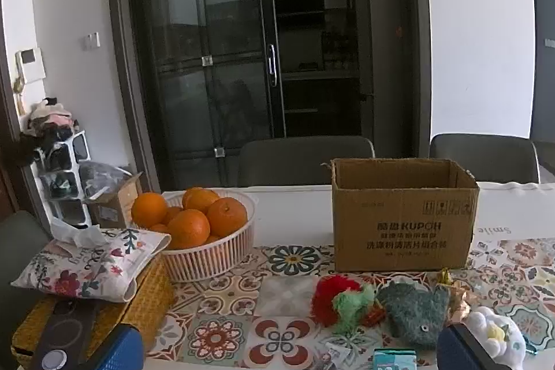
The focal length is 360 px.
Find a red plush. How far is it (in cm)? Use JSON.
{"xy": [334, 285], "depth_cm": 47.6}
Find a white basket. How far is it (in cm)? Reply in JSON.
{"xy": [205, 261], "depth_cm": 57.9}
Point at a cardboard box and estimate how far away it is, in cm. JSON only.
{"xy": [401, 215], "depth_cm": 52.2}
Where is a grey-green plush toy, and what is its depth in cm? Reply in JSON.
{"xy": [414, 311], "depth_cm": 43.0}
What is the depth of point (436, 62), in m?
1.443
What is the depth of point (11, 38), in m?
1.300
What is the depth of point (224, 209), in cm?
59.1
